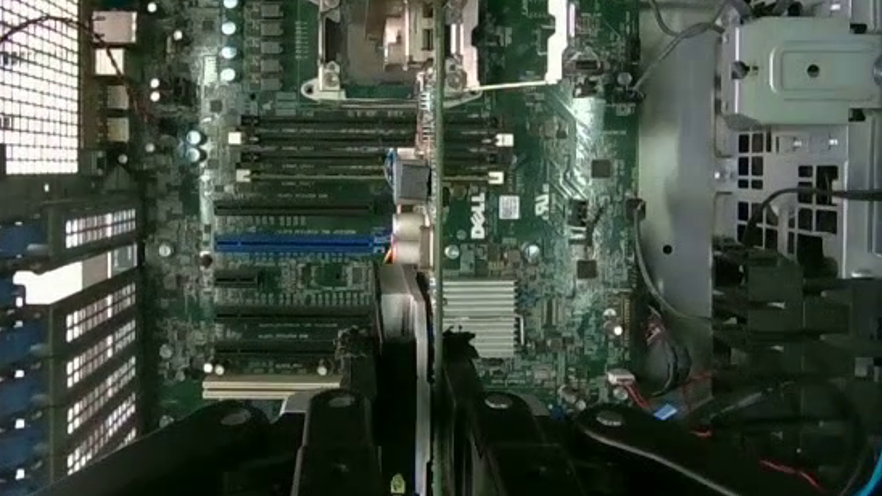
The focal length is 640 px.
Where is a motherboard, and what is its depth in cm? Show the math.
Location: (272, 115)
Endpoints: (121, 155), (636, 141)
Size in pixels = √((636 - 121)² + (155 - 141)²) = 515 px
Actual size ≈ 29.6 cm
Distance from the camera = focal length · actual size / size in pixels = 640 · 29.6 / 515 = 36.8 cm
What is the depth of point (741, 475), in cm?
8.4
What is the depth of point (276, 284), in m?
0.366
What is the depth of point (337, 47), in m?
0.363
